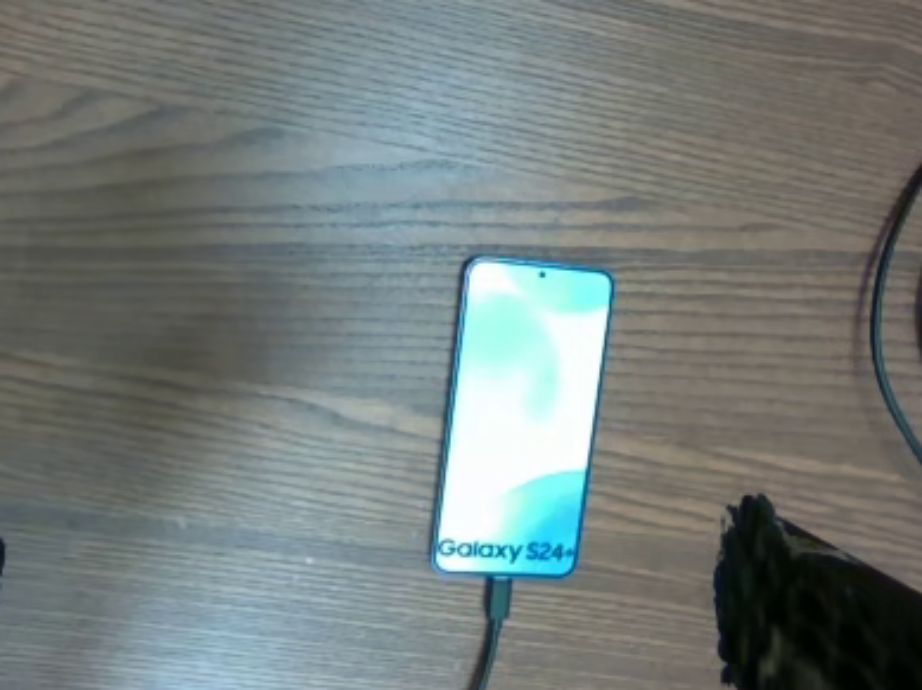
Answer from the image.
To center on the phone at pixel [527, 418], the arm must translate right.
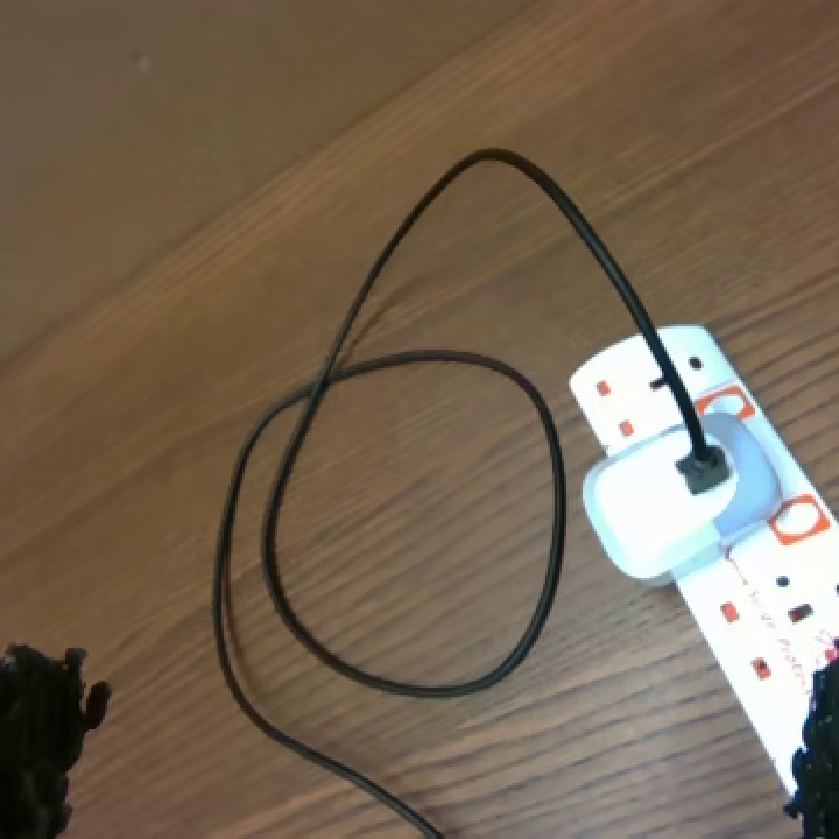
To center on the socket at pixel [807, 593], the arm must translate right.
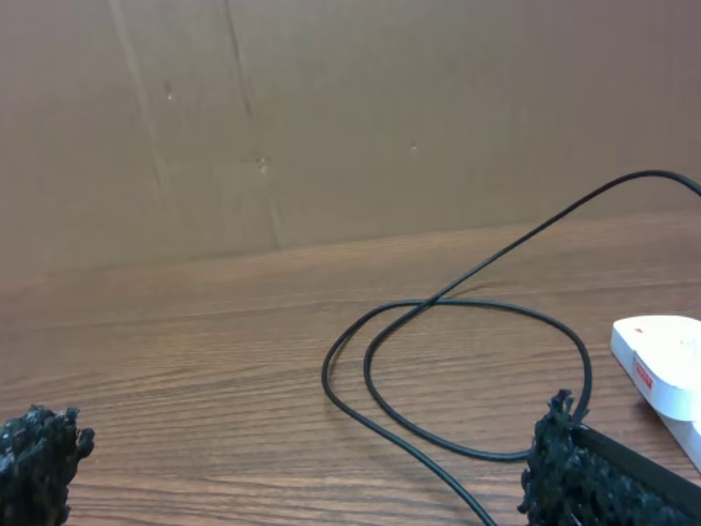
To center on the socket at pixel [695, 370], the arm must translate right.
